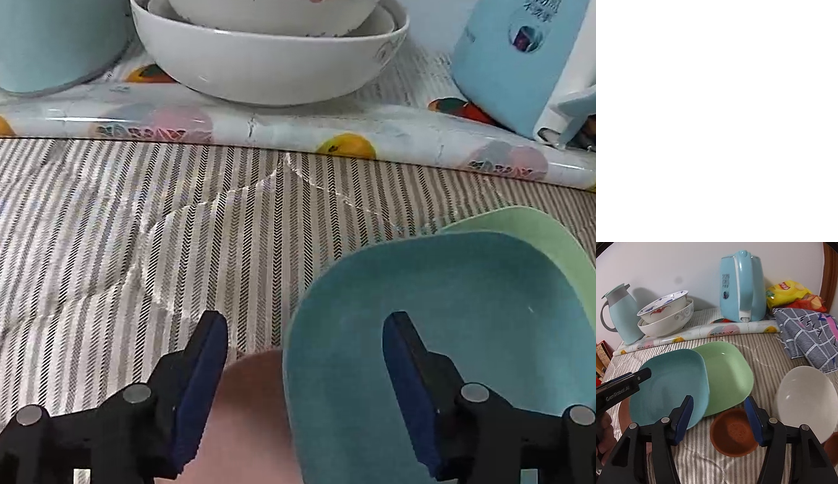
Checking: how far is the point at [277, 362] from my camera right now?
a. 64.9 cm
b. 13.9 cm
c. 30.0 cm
b
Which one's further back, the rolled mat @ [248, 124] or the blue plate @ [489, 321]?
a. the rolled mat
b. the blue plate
a
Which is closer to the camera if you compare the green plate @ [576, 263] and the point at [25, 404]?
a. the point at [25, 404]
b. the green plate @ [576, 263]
a
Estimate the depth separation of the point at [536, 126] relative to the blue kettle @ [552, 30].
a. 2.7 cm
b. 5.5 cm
b
